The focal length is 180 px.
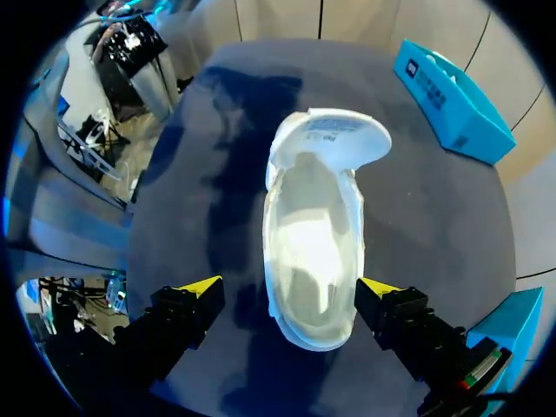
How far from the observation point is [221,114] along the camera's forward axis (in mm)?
317

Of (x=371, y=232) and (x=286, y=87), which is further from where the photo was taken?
(x=286, y=87)

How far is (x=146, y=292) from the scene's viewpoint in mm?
209

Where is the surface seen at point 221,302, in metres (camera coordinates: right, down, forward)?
(-0.043, 0.056, 0.100)

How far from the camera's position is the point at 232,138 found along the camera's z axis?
29.3cm

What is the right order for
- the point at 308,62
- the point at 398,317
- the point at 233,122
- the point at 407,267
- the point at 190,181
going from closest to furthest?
the point at 398,317 → the point at 407,267 → the point at 190,181 → the point at 233,122 → the point at 308,62

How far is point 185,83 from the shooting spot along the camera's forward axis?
145.8cm

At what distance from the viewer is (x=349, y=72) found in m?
0.374

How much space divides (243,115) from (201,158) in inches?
4.65

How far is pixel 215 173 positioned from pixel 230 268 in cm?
14.9

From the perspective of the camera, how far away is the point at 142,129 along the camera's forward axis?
1383 millimetres

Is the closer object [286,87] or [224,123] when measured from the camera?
[224,123]

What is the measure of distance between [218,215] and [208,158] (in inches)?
4.22

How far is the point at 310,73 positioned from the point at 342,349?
572 millimetres

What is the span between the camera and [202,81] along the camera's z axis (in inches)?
14.76

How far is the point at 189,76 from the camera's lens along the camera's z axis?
56.90 inches

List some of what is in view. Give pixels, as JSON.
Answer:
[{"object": "shoe", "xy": [317, 235]}]

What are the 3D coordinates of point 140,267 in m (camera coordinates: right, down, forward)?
(-0.252, 0.090, 0.222)
